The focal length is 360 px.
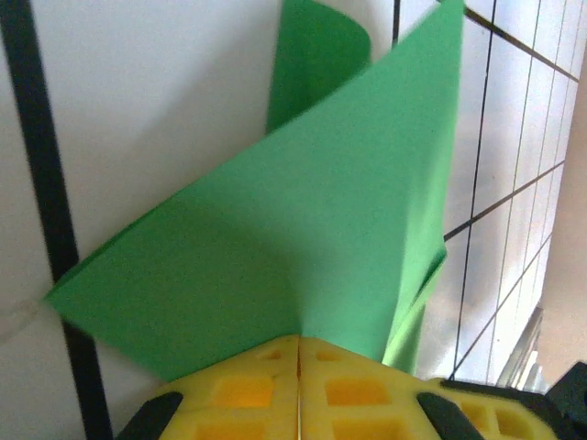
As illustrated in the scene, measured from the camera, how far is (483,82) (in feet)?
0.605

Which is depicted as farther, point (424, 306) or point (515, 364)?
point (515, 364)

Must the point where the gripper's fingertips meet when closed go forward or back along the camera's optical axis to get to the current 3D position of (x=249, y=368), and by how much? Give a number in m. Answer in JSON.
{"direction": "back", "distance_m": 0.021}

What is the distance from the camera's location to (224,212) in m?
0.067

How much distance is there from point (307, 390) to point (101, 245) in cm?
4.3

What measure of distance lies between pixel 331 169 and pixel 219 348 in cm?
4.5

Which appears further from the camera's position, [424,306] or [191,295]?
[424,306]

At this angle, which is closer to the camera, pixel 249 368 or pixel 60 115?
pixel 60 115

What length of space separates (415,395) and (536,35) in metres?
0.288

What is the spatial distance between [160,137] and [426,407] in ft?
0.209

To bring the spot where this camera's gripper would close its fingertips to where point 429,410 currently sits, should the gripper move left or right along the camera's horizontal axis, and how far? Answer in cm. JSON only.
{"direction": "right", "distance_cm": 2.1}

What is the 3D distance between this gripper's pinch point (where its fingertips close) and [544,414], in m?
0.096

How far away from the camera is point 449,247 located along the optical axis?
185 millimetres

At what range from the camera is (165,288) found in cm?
6.4

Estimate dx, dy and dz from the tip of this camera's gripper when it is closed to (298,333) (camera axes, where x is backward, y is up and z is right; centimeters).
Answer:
(0.3, 0.6, 0.0)

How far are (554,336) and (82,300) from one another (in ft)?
2.419

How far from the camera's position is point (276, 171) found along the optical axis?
0.234ft

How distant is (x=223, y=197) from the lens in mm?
66

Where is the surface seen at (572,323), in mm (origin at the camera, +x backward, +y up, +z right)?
(-571, -161, 447)

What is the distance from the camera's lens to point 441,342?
20.1 centimetres

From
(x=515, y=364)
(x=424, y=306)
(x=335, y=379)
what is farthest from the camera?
(x=515, y=364)

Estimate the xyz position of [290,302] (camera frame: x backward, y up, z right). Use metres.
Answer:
(-0.085, -0.019, 0.000)

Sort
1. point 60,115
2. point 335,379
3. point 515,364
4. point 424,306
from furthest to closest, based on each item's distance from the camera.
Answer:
point 515,364 → point 424,306 → point 335,379 → point 60,115

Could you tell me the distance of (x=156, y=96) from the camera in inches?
2.37

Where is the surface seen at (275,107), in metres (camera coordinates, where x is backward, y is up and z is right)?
(-0.080, 0.025, -0.004)

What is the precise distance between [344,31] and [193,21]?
0.042 meters

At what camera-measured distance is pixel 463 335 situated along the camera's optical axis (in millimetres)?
235
